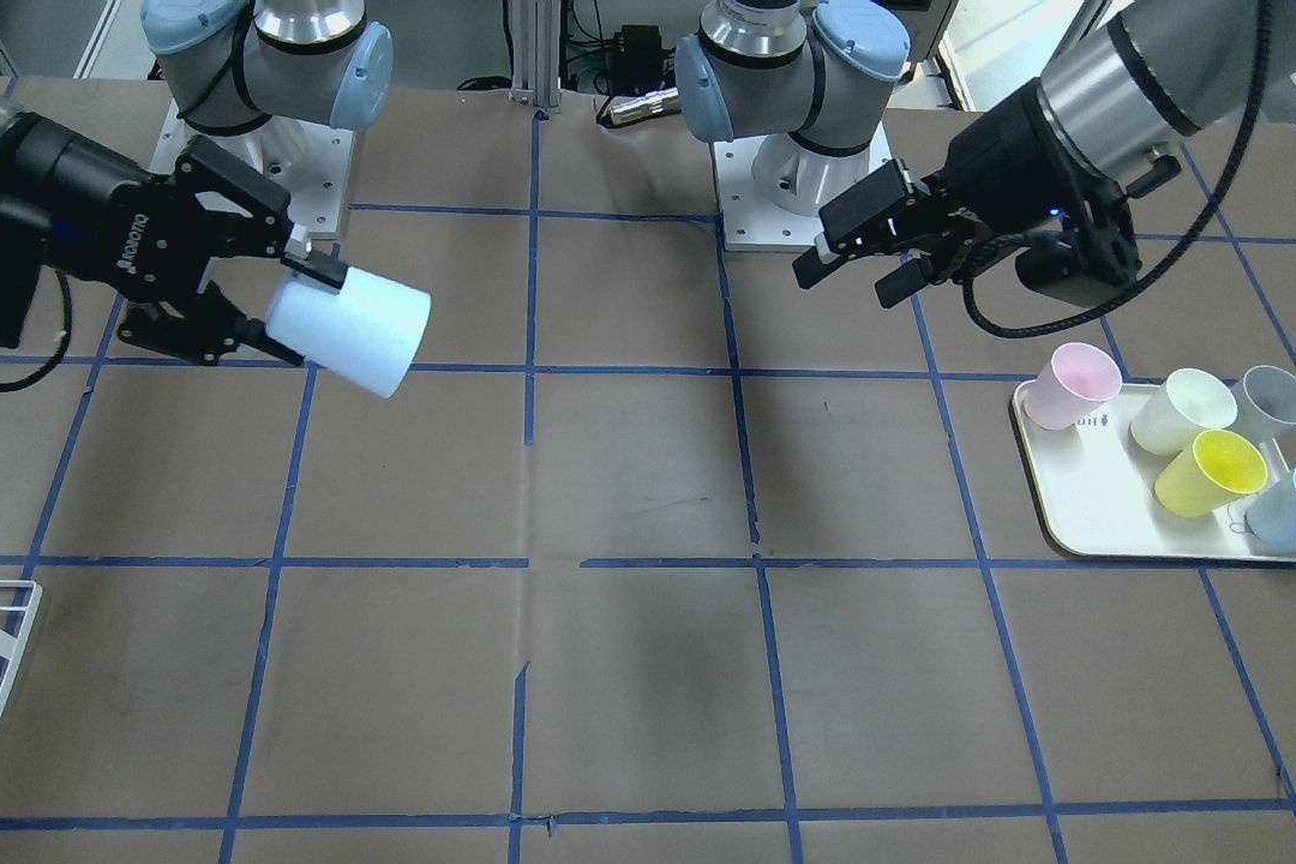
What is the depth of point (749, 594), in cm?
84.2
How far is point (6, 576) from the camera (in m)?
0.81
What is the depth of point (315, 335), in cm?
50.9
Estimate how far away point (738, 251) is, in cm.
107.4
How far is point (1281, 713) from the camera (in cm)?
80.9
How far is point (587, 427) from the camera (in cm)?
93.4
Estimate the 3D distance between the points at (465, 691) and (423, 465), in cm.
25.0
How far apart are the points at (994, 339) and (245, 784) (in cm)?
94.3
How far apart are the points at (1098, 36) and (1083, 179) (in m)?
0.07
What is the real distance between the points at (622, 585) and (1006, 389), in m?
0.52
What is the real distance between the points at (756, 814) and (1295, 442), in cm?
76.8
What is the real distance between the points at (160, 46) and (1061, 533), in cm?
110.2
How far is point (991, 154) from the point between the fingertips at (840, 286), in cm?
14.4
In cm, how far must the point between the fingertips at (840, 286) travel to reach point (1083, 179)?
17.4
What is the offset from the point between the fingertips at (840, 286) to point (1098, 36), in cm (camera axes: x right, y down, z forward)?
8.5, -9.9, -16.4
